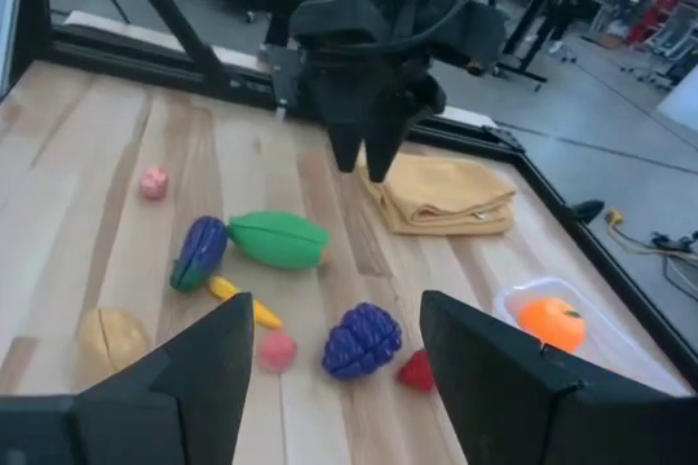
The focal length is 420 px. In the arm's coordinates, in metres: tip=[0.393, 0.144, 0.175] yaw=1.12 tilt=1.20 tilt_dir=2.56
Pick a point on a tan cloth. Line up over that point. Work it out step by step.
Tan cloth: pixel (442, 198)
Spot straight below the gripper: below the picture
Offset right in the picture ≈ 0.220 m
Offset up in the picture ≈ 0.325 m
Picture right, in the arm's axes = (cos(yaw), sin(yaw)) = (cos(1.12), sin(1.12)) = (0.436, 0.900)
Picture up, in the arm's axes = (-sin(yaw), cos(yaw)) = (-0.900, 0.436)
Move = offset right × picture right + offset up × picture up = 0.220 × (0.436, 0.900) + 0.325 × (-0.900, 0.436) = (-0.197, 0.340) m
New position = tip + move = (0.393, 0.144) + (-0.197, 0.340) = (0.196, 0.484) m
Distance to move = √((-0.197)² + 0.340²) = 0.393 m
Lined up before the move (within 0.02 m)? 0.393 ≥ 0.02, so no
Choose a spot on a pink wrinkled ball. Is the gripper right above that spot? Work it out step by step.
Pink wrinkled ball: pixel (155, 176)
Spot straight below the gripper: below the picture
Offset right in the picture ≈ -0.092 m
Offset up in the picture ≈ 0.255 m
Picture right, in the arm's axes = (cos(yaw), sin(yaw)) = (cos(1.12), sin(1.12)) = (0.436, 0.900)
Picture up, in the arm's axes = (-sin(yaw), cos(yaw)) = (-0.900, 0.436)
Move = offset right × picture right + offset up × picture up = -0.092 × (0.436, 0.900) + 0.255 × (-0.900, 0.436) = (-0.270, 0.028) m
New position = tip + move = (0.393, 0.144) + (-0.270, 0.028) = (0.123, 0.172) m
Distance to move = √((-0.270)² + 0.028²) = 0.271 m
Lined up (within 0.02 m)? 0.271 ≥ 0.02, so no
